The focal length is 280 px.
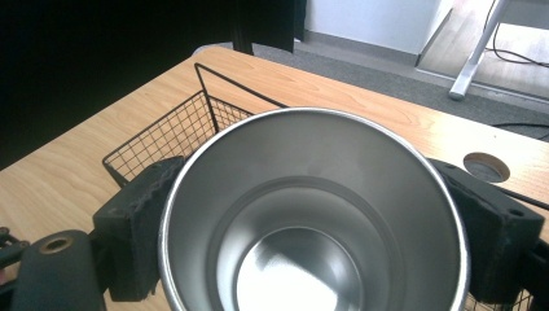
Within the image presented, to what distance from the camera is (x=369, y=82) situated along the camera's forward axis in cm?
165.5

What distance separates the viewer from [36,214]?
0.342 m

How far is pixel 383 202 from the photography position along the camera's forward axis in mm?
87

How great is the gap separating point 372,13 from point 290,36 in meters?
0.626

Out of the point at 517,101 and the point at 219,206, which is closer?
the point at 219,206

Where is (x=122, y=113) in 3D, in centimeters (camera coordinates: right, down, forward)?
(-25.7, -7.0, 47.4)

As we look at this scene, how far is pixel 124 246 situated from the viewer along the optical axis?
6.3cm

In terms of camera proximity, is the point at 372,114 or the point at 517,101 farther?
the point at 517,101

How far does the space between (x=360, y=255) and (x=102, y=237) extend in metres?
0.077

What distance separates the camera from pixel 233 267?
0.094 metres

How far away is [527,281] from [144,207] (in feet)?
0.292

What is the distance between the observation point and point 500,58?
171.7cm

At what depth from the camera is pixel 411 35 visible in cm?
165.1

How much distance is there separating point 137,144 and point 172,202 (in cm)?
38.9

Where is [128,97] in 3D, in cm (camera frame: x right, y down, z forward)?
(-26.2, -10.3, 50.6)

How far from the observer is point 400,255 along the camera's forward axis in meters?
0.082

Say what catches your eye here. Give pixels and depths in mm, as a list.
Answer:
- steel cup (313, 214): 102 mm
